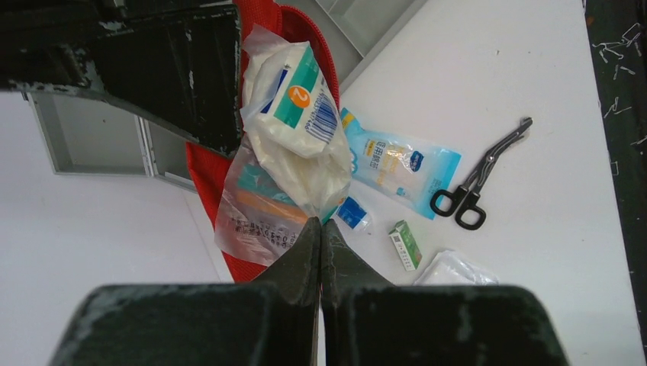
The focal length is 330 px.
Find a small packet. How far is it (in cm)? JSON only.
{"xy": [405, 167], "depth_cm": 39.9}
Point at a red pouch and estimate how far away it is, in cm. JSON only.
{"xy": [275, 20], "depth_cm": 17.1}
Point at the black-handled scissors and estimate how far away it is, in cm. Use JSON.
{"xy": [464, 196], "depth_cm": 38.3}
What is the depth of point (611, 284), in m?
0.338
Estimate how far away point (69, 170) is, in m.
0.539
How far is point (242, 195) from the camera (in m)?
0.165
